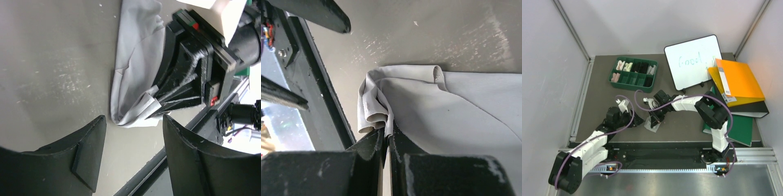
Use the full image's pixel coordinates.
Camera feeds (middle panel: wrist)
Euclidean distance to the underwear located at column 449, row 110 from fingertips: 2.4 inches.
